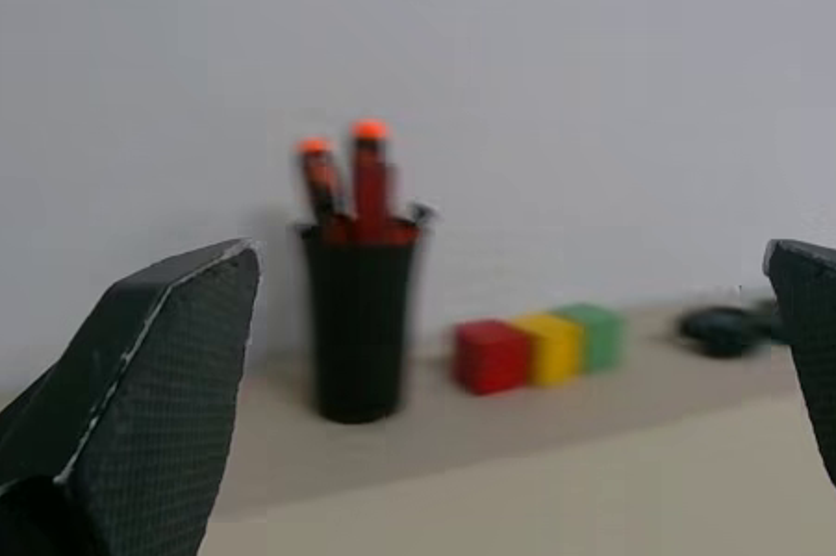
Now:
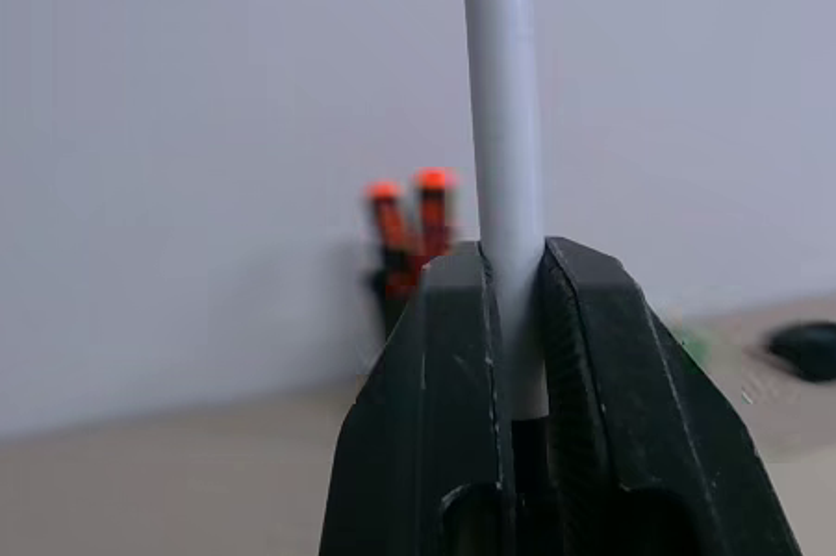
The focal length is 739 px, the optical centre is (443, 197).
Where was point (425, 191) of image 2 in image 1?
[359, 143]
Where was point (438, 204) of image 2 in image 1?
[372, 155]
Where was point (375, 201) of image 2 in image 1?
[305, 155]
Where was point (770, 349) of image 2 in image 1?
[678, 332]
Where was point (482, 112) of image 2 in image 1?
moved
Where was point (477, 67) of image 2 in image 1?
moved
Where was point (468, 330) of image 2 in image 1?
on the gripper
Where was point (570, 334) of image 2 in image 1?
on the gripper
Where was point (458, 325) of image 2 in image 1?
on the gripper
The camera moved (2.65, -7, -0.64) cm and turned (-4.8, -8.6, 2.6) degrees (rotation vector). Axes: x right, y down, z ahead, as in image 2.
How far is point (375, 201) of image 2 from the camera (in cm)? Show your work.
Same point in image 1: (305, 155)
Lens distortion: small
With the camera's turn undone = (305, 155) rotated by (4.8, 8.6, -2.6) degrees = (414, 97)
Disparity in y = 97 - 201 = -104 px
Pixels from centre = 97 - 197 = -100 px
Depth = (focal length · move down - pixels from centre · move ahead) / disparity = (739 · (-7) - (-100) · (-0.64)) / (-104) = (-5173 - 64) / (-104) = -5237 / (-104) = 50.4 cm
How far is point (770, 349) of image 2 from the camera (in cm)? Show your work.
Same point in image 1: (678, 332)
Lens distortion: small
With the camera's turn undone = (678, 332) rotated by (4.8, 8.6, -2.6) degrees = (809, 261)
Disparity in y = 261 - 349 = -88 px
Pixels from centre = 261 - 197 = 64 px
Depth = (focal length · move down - pixels from centre · move ahead) / disparity = (739 · (-7) - 64 · (-0.64)) / (-88) = (-5173 - (-40.96)) / (-88) = -5132.04 / (-88) = 58.3 cm
